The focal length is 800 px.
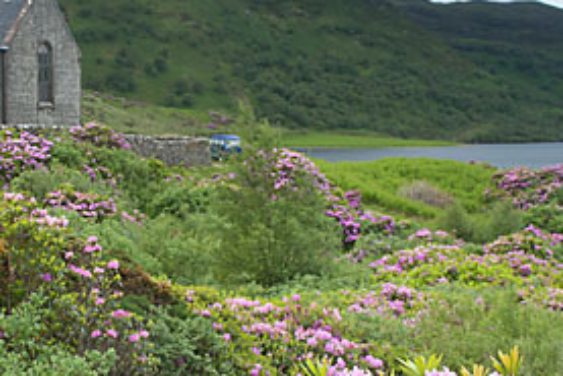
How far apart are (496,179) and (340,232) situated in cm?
1374

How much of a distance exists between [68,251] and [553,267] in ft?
35.5

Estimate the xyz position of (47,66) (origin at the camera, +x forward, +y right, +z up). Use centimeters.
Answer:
(3849, -1156, 604)

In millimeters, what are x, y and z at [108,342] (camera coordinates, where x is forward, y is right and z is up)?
(5950, -1314, -1176)

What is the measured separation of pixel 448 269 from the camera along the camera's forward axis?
13516mm

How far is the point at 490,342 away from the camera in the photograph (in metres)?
7.33

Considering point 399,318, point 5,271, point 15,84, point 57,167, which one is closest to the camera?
point 5,271

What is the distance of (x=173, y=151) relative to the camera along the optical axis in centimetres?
3121

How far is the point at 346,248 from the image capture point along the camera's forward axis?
61.8 feet

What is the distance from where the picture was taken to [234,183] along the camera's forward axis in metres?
14.9

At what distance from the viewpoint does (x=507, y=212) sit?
72.5ft

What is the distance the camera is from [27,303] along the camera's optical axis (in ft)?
16.6

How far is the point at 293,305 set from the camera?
8711 millimetres

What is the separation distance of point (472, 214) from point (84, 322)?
21.6m

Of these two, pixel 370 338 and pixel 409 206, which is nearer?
pixel 370 338

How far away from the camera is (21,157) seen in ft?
63.3

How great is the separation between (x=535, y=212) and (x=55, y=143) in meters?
13.2

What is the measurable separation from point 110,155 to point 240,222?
10.1 m

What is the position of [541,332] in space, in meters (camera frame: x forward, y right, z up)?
(7.47, 2.34, -1.31)

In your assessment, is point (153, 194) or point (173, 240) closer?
point (173, 240)

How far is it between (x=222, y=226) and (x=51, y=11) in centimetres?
2771

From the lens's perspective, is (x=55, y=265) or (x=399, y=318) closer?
(x=55, y=265)

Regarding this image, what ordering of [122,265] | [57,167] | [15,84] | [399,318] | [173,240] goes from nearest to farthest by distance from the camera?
[122,265] < [399,318] < [173,240] < [57,167] < [15,84]
